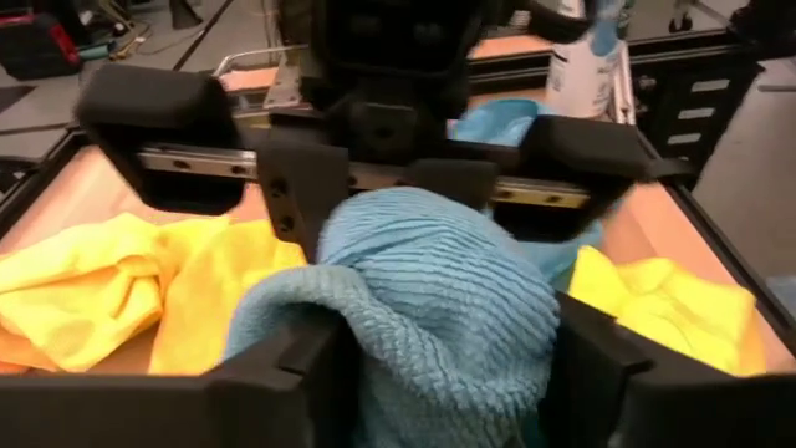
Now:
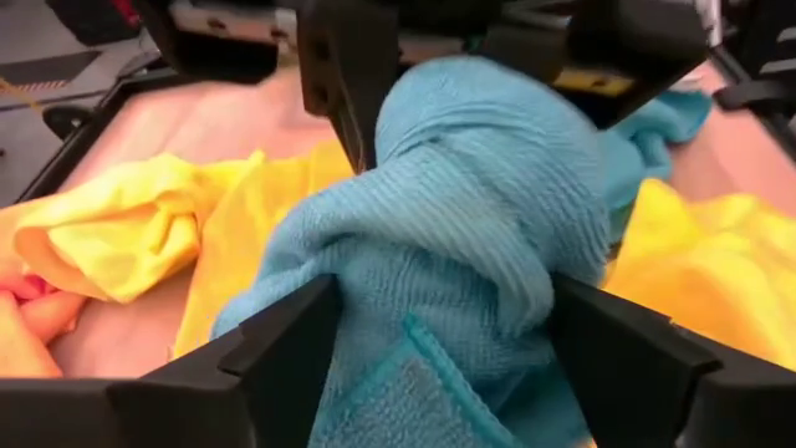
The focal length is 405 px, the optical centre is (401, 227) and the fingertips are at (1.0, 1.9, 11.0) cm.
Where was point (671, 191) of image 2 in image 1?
[603, 257]
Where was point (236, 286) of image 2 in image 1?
[202, 350]
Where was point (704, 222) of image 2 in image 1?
[633, 284]
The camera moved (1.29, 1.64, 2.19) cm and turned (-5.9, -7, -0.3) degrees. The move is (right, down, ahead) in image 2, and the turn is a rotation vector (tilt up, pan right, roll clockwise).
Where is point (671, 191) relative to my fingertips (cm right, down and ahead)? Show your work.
In image 1: (603, 257)
Lens distortion: small
With the camera's turn undone = (603, 257) rotated by (5.9, 7, 0.3) degrees = (668, 217)
Disparity in y = 217 - 191 = 26 px
Pixels from centre = 217 - 227 = -10 px
Depth = (focal length × move down - pixels from centre × move ahead) / disparity = (405 × 1.64 - (-10) × 2.19) / 26 = (664.2 - (-21.9)) / 26 = 686.1 / 26 = 26.4 cm
Right of the camera ≈ 17.8 cm
Down from the camera ≈ -2.4 cm
Offset = (right, down, depth) - fingertips = (17.8, -2.4, 26.4) - (1.0, 1.9, 11.0) = (16.8, -4.3, 15.4) cm
Between the fingers? no
